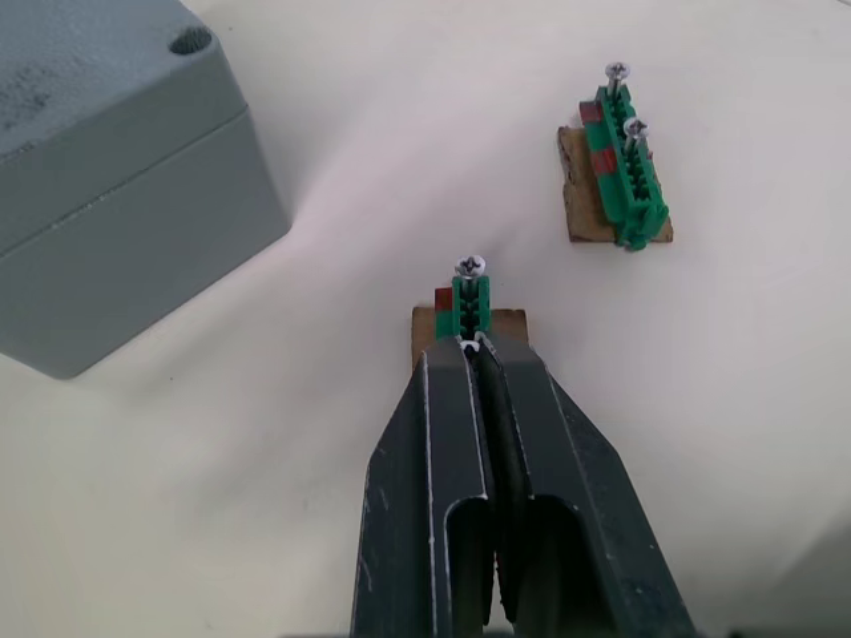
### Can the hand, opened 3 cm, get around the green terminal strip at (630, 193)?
Yes.

